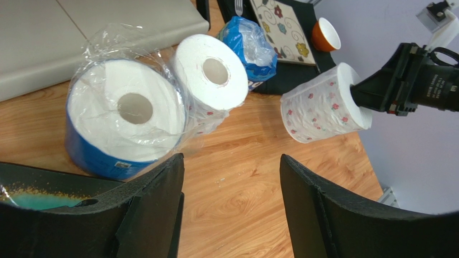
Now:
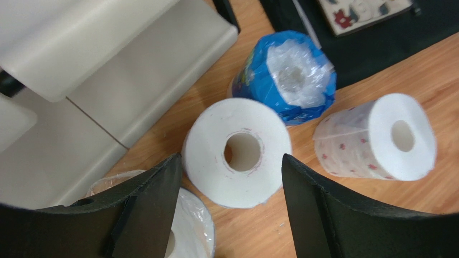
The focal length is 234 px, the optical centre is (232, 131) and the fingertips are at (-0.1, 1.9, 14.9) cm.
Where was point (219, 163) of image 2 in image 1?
[199, 70]
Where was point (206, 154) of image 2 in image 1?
[191, 60]
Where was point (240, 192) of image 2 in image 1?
[211, 95]
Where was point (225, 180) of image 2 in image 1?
[202, 83]
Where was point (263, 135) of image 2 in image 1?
[230, 68]
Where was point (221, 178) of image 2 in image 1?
[199, 80]
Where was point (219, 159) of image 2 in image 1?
[199, 67]
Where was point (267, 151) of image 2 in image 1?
[232, 79]
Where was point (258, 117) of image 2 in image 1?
[228, 56]
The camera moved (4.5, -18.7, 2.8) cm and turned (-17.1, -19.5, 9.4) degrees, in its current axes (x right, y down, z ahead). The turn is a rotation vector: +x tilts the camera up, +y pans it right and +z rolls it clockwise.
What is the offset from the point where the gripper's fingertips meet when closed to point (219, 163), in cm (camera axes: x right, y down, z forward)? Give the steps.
Match in image 1: (199, 70)
Lens distortion: small
Corrected for the turn = (199, 70) rotated by (17.1, 19.5, -9.4) degrees = (263, -14)
Disparity in y = -14 - 163 = -177 px
Pixels from centre = -14 - 131 = -145 px
Depth = (focal length * move down - pixels from centre * move ahead) / disparity = (234 * (-18.7) - (-145) * 2.8) / (-177) = (-4375.8 - (-406)) / (-177) = -3969.8 / (-177) = 22.4 cm
Right of the camera = (x - centre x) * depth / focal length = (219 - 232) * 22.4 / 234 = -1.2 cm
Down from the camera = (y - centre y) * depth / focal length = (163 - 131) * 22.4 / 234 = 3.1 cm
From the fingertips = (right, down, depth) - fingertips = (-1.2, 3.1, 22.4) - (-0.1, 1.9, 14.9) = (-1.1, 1.2, 7.5) cm
Would the fingertips close on that exact spot? no
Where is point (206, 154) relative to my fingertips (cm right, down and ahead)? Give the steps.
Match in image 1: (191, 60)
Lens distortion: small
Corrected for the turn = (191, 60) rotated by (17.1, 19.5, -9.4) degrees = (253, -23)
Disparity in y = -23 - 154 = -177 px
Pixels from centre = -23 - 131 = -154 px
Depth = (focal length * move down - pixels from centre * move ahead) / disparity = (234 * (-18.7) - (-154) * 2.8) / (-177) = (-4375.8 - (-431.2)) / (-177) = -3944.6 / (-177) = 22.3 cm
Right of the camera = (x - centre x) * depth / focal length = (206 - 232) * 22.3 / 234 = -2.5 cm
Down from the camera = (y - centre y) * depth / focal length = (154 - 131) * 22.3 / 234 = 2.2 cm
From the fingertips = (right, down, depth) - fingertips = (-2.5, 2.2, 22.3) - (-0.1, 1.9, 14.9) = (-2.4, 0.3, 7.4) cm
Would the fingertips close on that exact spot? no
